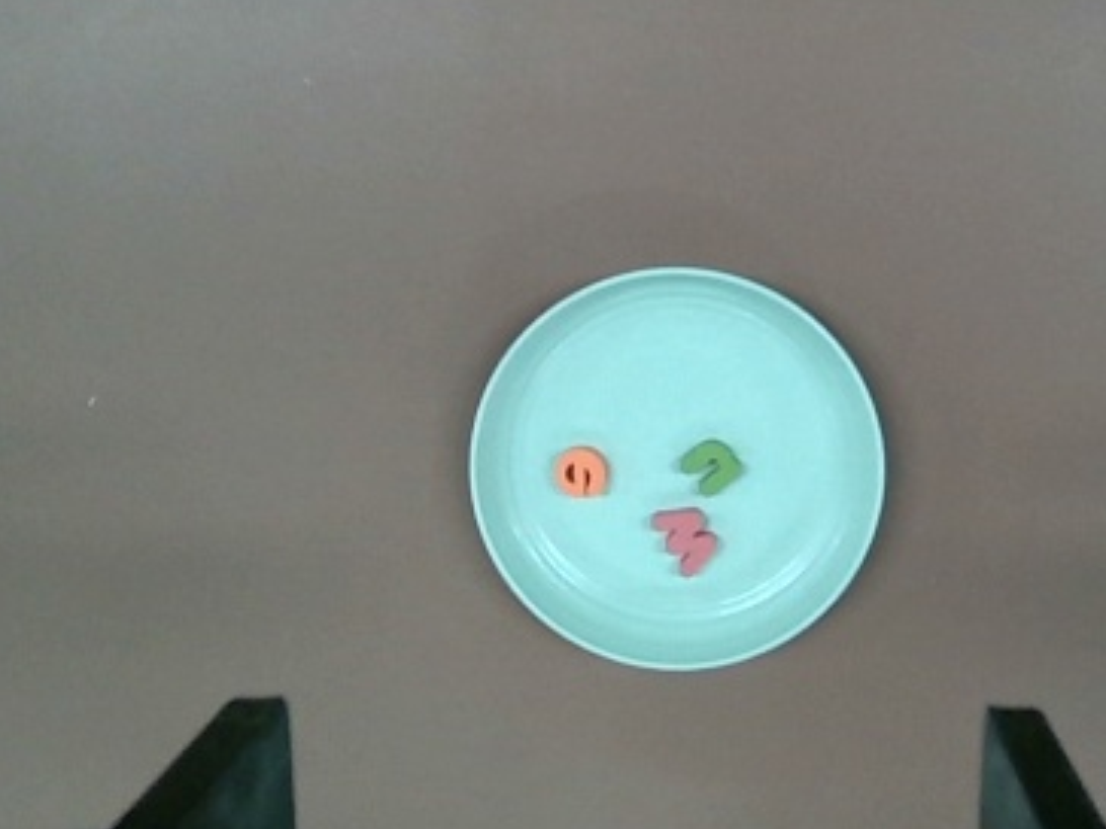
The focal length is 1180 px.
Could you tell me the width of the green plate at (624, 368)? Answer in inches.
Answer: Approx. 7.9 inches
